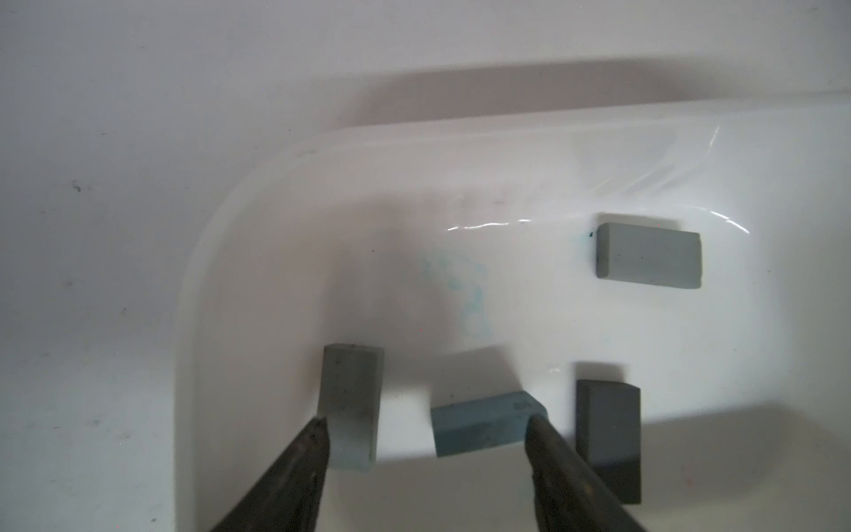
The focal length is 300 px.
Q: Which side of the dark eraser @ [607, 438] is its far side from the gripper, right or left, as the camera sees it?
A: right
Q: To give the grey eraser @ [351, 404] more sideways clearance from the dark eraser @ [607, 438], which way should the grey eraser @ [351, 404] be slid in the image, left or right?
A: left
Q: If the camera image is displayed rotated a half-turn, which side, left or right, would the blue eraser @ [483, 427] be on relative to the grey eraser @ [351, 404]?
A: left
